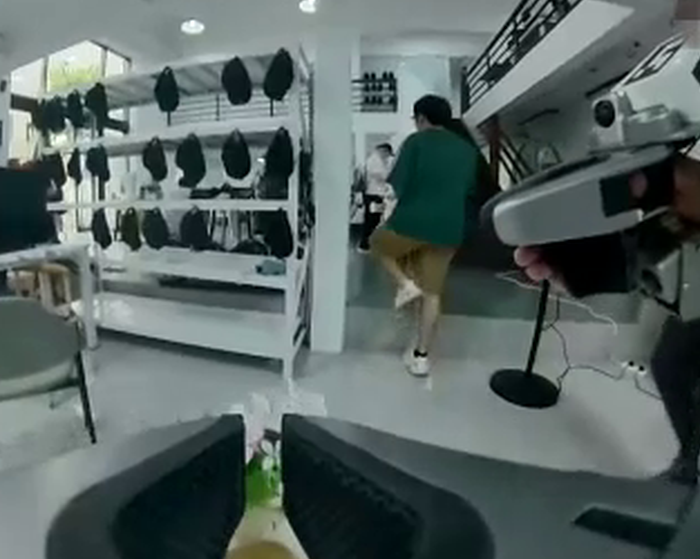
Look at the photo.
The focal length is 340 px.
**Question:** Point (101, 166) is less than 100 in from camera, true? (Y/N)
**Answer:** Y.

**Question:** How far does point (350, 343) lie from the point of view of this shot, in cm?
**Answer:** Approx. 261.0 cm.

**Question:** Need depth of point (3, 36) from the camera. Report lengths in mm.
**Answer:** Approx. 1734 mm.

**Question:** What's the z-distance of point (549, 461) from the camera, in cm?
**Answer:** Approx. 146.5 cm.

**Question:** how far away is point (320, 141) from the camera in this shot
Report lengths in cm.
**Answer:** Approx. 216.4 cm.

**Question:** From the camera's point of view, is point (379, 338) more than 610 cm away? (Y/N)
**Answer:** N.

